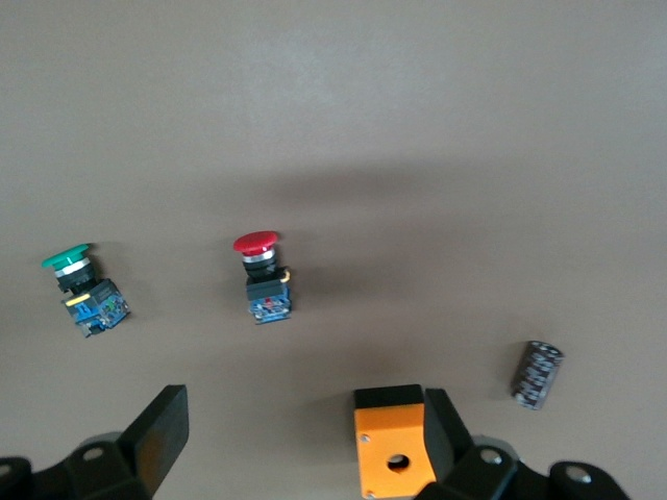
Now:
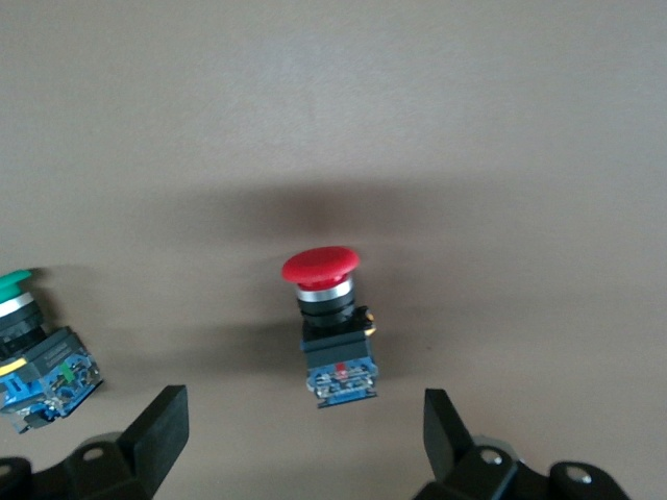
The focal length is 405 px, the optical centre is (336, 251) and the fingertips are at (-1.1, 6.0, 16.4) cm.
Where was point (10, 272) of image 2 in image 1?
[77, 245]
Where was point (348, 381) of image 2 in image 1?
[272, 309]
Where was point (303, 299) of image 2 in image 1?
[245, 261]
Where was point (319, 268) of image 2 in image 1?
[254, 243]
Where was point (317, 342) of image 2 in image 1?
[253, 285]
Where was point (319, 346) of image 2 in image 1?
[254, 288]
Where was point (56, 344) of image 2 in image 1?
[103, 288]
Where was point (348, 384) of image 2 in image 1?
[272, 310]
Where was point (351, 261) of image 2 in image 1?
[272, 239]
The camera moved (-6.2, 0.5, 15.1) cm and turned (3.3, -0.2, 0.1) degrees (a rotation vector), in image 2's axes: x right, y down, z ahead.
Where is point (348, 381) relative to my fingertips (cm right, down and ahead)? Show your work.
Match in image 1: (272, 309)
Lens distortion: small
With the camera's turn undone = (272, 309) rotated by (-3.3, 0.2, -0.1) degrees = (273, 333)
Disparity in x = 273 − 348 = -75 px
Pixels from centre = 273 − 336 = -63 px
Depth = (focal length × move right − pixels from centre × move ahead) / disparity = (405 × (-6.2) − (-63) × 15.1) / (-75) = (-2511 − (-951.3)) / (-75) = -1559.7 / (-75) = 20.8 cm
Right of the camera = (x − centre x) × depth / focal length = (348 − 336) × 20.8 / 405 = 0.6 cm
Down from the camera = (y − centre y) × depth / focal length = (381 − 251) × 20.8 / 405 = 6.7 cm
From the fingertips = (right, down, depth) − fingertips = (0.6, 6.7, 20.8) − (-1.1, 6.0, 16.4) = (1.7, 0.7, 4.4) cm
Between the fingers? no
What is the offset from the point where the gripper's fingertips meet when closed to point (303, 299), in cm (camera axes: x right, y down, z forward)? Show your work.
Match in image 1: (245, 261)
Lens distortion: small
With the camera's turn undone = (245, 261) rotated by (-3.3, 0.2, -0.1) degrees = (246, 285)
Disparity in x = 246 − 303 = -57 px
Pixels from centre = 246 − 336 = -90 px
Depth = (focal length × move right − pixels from centre × move ahead) / disparity = (405 × (-6.2) − (-90) × 15.1) / (-57) = (-2511 − (-1359)) / (-57) = -1152 / (-57) = 20.2 cm
Right of the camera = (x − centre x) × depth / focal length = (303 − 336) × 20.2 / 405 = -1.6 cm
Down from the camera = (y − centre y) × depth / focal length = (299 − 251) × 20.2 / 405 = 2.4 cm
From the fingertips = (right, down, depth) − fingertips = (-1.6, 2.4, 20.2) − (-1.1, 6.0, 16.4) = (-0.5, -3.6, 3.8) cm
Between the fingers? no
